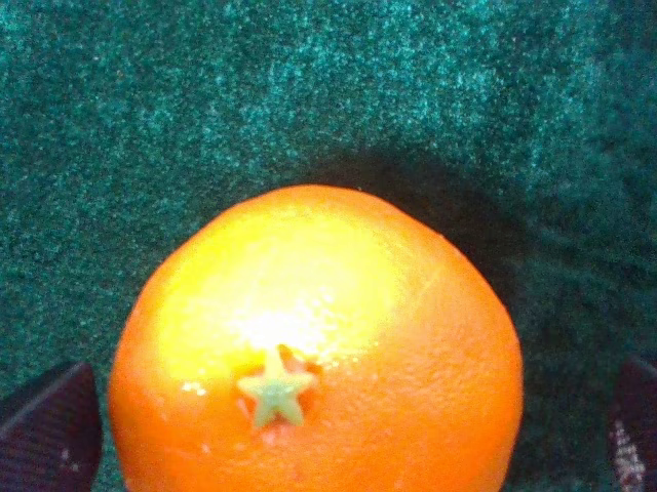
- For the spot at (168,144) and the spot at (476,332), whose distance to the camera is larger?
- Of the spot at (168,144) and the spot at (476,332), the more remote from the camera is the spot at (168,144).
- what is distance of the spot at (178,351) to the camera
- The distance between the lens and the spot at (178,351) is 3.7 in.
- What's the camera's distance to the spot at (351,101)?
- The spot at (351,101) appears at a camera distance of 6.0 in.
